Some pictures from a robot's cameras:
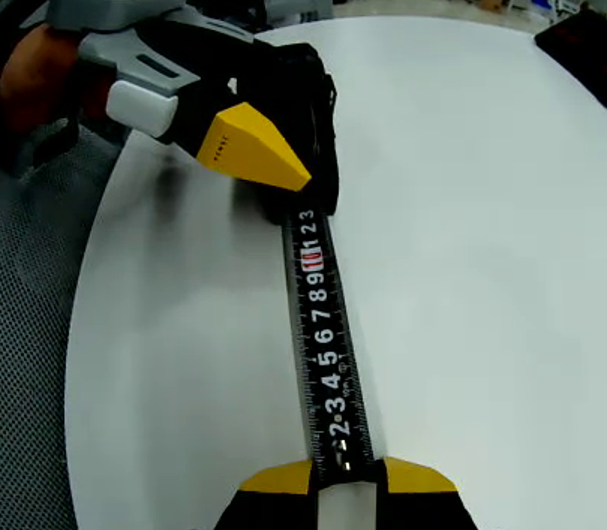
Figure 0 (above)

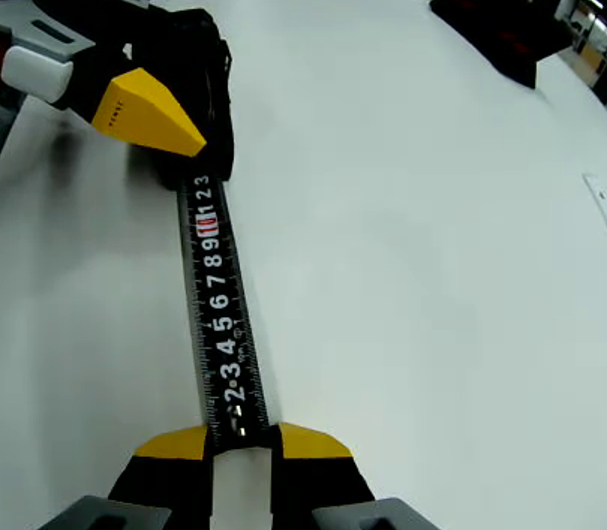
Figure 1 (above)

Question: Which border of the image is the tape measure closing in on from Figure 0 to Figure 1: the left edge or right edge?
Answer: left edge

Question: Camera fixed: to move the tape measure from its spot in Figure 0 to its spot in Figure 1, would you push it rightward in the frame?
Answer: no

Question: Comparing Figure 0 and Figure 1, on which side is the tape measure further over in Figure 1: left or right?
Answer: left

